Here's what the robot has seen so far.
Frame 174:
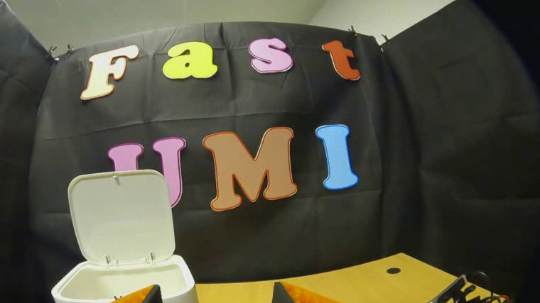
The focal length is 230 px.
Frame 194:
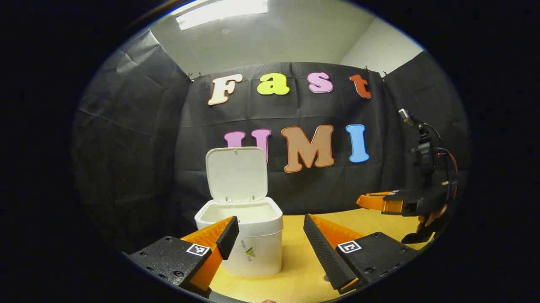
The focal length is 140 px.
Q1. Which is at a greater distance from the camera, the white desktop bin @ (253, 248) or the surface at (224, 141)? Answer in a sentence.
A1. Of the white desktop bin @ (253, 248) and the surface at (224, 141), the more distant from the viewpoint is the surface at (224, 141).

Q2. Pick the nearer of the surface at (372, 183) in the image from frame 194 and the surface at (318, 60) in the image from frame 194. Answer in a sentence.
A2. Looking at the surface at (372, 183) in the image from frame 194 and the surface at (318, 60) in the image from frame 194, the camera sits closer to the surface at (372, 183) in the image from frame 194.

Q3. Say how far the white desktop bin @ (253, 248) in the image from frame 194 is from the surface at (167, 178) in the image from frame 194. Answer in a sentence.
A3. The white desktop bin @ (253, 248) in the image from frame 194 and the surface at (167, 178) in the image from frame 194 are 0.774 m apart.

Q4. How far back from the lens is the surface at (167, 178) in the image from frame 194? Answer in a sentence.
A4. The distance from the camera to the surface at (167, 178) in the image from frame 194 is 0.664 m.

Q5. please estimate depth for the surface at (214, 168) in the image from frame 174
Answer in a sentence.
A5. In camera coordinates, the surface at (214, 168) in the image from frame 174 has a depth of 0.758 m.

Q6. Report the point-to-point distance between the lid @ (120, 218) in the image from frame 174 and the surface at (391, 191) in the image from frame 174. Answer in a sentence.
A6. distance from the lid @ (120, 218) in the image from frame 174 to the surface at (391, 191) in the image from frame 174 is roughly 0.919 m

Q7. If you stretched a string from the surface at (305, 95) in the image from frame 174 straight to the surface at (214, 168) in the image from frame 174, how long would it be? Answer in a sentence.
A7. The real-world distance between the surface at (305, 95) in the image from frame 174 and the surface at (214, 168) in the image from frame 174 is approximately 0.472 m.

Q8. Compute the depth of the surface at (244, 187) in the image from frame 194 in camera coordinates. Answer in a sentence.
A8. The depth of the surface at (244, 187) in the image from frame 194 is 0.408 m.

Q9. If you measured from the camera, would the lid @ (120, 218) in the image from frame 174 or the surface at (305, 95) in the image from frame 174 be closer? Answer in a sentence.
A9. The nearer to the camera, of the lid @ (120, 218) in the image from frame 174 and the surface at (305, 95) in the image from frame 174, is the lid @ (120, 218) in the image from frame 174.

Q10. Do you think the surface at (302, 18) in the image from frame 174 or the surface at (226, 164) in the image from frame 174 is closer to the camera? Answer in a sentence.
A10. Between the surface at (302, 18) in the image from frame 174 and the surface at (226, 164) in the image from frame 174, the one that comes first in depth is the surface at (226, 164) in the image from frame 174.

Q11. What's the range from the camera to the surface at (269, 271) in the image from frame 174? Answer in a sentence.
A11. Seen from the camera, the surface at (269, 271) in the image from frame 174 lies at a depth of 0.751 m.

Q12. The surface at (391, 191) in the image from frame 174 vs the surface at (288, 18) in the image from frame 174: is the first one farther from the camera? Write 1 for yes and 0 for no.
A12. 0

